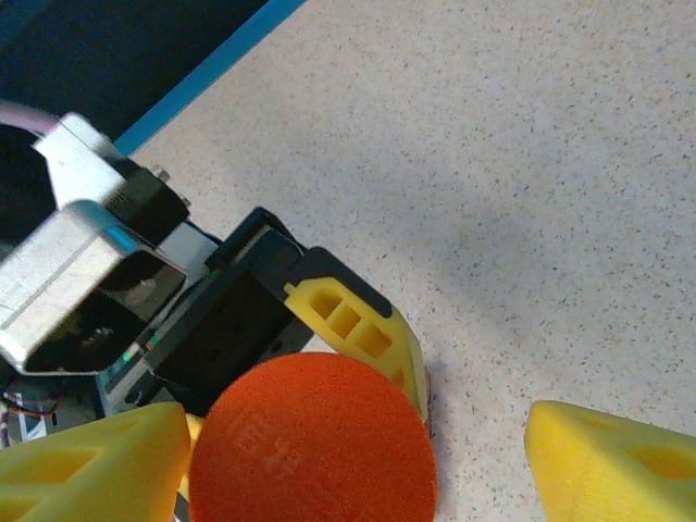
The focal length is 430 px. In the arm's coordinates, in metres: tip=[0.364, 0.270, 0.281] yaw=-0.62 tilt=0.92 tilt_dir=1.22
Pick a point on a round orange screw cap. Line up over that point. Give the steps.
Round orange screw cap: at (312, 437)
Where the gripper would land: (355, 423)
Gap right in the picture ≈ -0.005 m
Gap up in the picture ≈ -0.003 m
Picture right, in the arm's axes = (cos(yaw), sin(yaw)) = (cos(-0.62), sin(-0.62)) = (0.814, -0.581)
Picture up, in the arm's axes = (-sin(yaw), cos(yaw)) = (0.581, 0.814)
Move = gap right · picture right + gap up · picture up = -0.005 · (0.814, -0.581) + (-0.003) · (0.581, 0.814) = (-0.006, 0.000) m
Target = tip + move = (0.364, 0.270) + (-0.006, 0.000) = (0.358, 0.270) m
Length of the move = √((-0.006)² + 0.000²) = 0.006 m
Lined up to begin with (within 0.02 m)? 0.006 < 0.02, so yes
